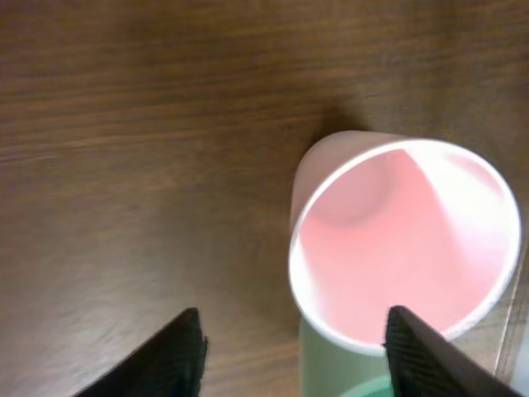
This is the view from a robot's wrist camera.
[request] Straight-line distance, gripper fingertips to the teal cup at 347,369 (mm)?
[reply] The gap is 59 mm.
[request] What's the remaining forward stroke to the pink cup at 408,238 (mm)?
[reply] 70 mm ahead.
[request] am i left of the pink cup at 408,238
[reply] Yes
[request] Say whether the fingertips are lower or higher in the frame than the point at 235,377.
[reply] In the frame, the fingertips appear higher than the point at 235,377.
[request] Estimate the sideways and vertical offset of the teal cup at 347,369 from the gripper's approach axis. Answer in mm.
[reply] You'd move 20 mm right and 49 mm down.
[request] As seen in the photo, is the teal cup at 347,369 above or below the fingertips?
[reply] The teal cup at 347,369 appears below the fingertips in the photo.
